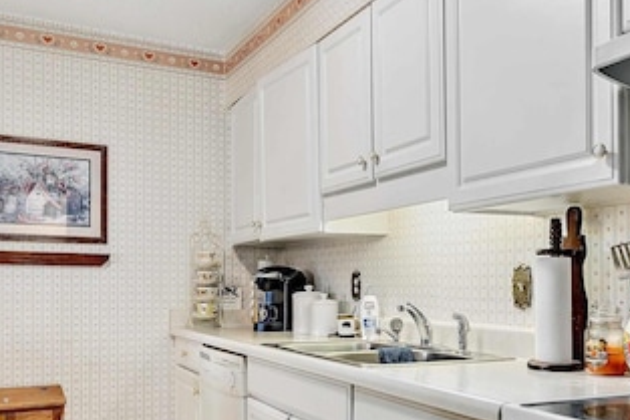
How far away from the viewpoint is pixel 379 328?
2.81 metres

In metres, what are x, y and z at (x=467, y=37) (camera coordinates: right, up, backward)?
(0.41, 0.46, -1.91)

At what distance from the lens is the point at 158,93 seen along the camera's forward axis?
152 inches

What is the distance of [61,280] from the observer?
11.7ft

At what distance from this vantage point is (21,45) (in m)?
3.60

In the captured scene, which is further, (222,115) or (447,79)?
(222,115)

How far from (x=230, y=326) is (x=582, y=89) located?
256 cm

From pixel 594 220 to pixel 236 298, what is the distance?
7.57ft

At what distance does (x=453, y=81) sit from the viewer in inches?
77.8

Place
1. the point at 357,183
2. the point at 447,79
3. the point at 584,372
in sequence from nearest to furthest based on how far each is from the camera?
the point at 584,372, the point at 447,79, the point at 357,183

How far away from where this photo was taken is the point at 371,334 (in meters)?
2.76

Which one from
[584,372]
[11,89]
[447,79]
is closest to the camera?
[584,372]

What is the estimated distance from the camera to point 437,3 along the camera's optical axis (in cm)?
208

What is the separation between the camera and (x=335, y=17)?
112 inches

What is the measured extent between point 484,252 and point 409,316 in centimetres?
51

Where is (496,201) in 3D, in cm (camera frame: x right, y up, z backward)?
(47, 2, -180)

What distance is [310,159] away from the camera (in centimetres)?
284

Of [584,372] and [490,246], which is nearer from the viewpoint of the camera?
[584,372]

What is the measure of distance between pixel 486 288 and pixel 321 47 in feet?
3.75

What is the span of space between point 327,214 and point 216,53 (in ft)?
5.39

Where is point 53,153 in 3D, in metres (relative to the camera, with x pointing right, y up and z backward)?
(-1.26, 0.26, -3.59)

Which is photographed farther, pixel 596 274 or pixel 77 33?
pixel 77 33

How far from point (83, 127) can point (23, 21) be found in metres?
0.55
